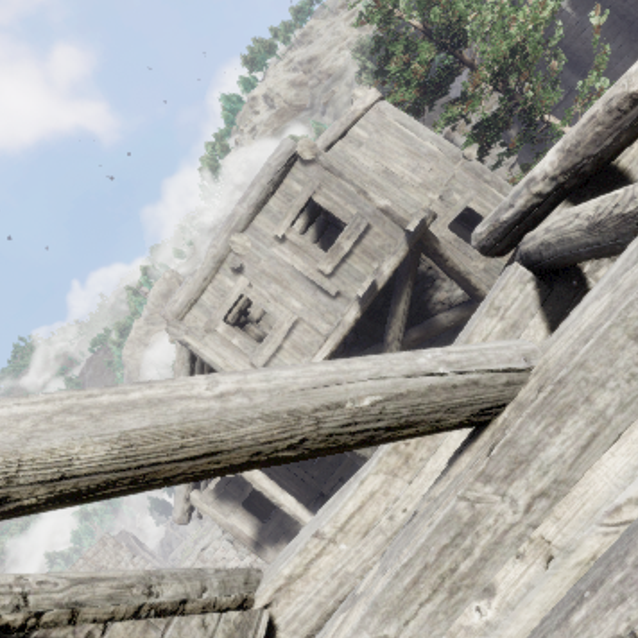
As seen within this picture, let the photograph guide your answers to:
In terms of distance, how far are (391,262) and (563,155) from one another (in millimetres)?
6435

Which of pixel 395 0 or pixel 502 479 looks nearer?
pixel 502 479

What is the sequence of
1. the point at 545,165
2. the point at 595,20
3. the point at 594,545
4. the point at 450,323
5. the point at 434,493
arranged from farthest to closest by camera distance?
the point at 595,20
the point at 450,323
the point at 545,165
the point at 434,493
the point at 594,545

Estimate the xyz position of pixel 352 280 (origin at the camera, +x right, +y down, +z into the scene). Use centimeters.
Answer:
(69, -72, 1160)

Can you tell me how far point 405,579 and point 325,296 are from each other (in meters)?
9.11

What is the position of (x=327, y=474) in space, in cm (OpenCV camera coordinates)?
(26, 460, 1644)

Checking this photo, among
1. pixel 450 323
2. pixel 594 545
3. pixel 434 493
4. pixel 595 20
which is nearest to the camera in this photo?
pixel 594 545

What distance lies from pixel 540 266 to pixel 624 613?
4182 mm

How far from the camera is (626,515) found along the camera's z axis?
2544 mm

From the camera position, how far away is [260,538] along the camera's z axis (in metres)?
16.7

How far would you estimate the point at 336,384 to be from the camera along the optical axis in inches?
101

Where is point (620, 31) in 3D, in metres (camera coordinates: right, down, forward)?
(13.03, -12.20, 25.43)

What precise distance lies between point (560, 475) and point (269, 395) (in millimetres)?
1442

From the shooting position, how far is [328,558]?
17.3 ft

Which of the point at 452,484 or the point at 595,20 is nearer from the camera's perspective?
the point at 452,484

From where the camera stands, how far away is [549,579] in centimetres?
257

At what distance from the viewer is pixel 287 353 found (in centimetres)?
1172

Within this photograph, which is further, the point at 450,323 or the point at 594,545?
the point at 450,323

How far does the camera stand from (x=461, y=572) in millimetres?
2672

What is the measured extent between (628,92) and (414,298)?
30.4ft

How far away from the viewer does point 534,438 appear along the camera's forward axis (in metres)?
2.67

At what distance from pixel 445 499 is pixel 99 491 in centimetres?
161

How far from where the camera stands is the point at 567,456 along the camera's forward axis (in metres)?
2.65
